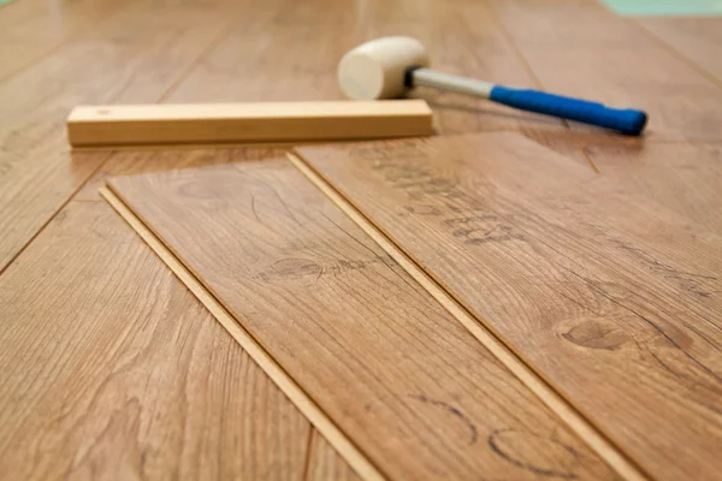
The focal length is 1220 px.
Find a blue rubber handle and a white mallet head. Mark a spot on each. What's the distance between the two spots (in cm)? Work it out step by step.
Blue rubber handle: pixel (572, 108), depth ≈ 124.0 cm
White mallet head: pixel (379, 67), depth ≈ 128.6 cm
Gap across the image ≈ 20.0 cm
Depth gap = 128.6 - 124.0 = 4.6 cm
Distance = √(gap across the image² + depth gap²) = √(20.0² + 4.6²) = 20.5 cm
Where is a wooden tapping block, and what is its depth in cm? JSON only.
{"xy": [248, 122], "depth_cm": 119.1}
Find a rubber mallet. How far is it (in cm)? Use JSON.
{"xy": [410, 72], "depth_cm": 132.1}
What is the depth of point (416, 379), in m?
0.85
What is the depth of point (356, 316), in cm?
90.3
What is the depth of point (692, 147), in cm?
122.3
